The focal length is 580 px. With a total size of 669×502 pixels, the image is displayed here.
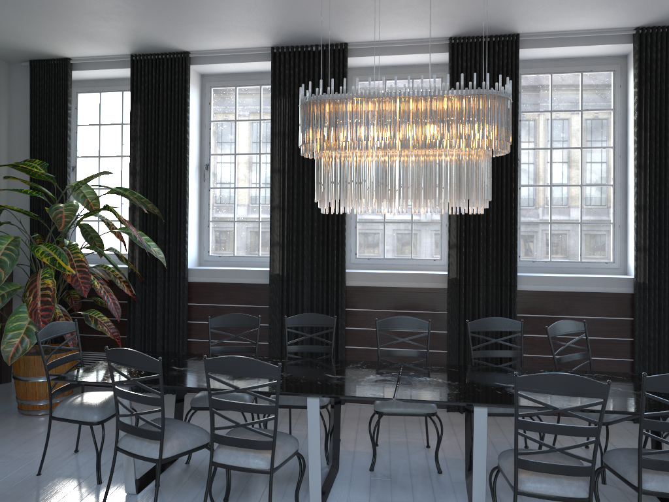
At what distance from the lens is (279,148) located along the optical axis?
5438 millimetres

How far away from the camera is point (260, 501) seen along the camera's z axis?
11.0 ft

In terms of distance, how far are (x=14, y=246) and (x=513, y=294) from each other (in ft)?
13.5

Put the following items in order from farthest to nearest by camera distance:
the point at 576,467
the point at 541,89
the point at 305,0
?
1. the point at 541,89
2. the point at 305,0
3. the point at 576,467

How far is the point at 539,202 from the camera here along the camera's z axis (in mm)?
5389

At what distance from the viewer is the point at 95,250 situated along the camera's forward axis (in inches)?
198

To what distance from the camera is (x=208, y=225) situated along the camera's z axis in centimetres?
597

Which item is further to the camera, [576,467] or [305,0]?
[305,0]

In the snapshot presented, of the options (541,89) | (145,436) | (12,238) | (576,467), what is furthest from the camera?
(541,89)

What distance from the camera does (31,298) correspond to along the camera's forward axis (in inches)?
171

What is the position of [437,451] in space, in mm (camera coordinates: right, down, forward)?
(676, 1472, 3802)

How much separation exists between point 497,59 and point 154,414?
427 centimetres

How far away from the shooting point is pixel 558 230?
5.36 m

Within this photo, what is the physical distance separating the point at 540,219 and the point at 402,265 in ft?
4.42

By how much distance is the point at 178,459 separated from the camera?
13.0 ft

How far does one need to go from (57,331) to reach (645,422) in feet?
11.5

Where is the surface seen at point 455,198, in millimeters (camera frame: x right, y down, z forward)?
(685, -167, 3288)

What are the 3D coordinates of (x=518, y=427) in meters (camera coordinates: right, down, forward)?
(0.84, 0.91, 2.64)

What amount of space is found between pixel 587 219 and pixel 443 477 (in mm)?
2824

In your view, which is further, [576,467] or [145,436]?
[145,436]

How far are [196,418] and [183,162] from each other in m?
2.37

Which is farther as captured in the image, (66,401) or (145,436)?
(66,401)

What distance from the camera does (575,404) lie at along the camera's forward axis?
2.95 metres
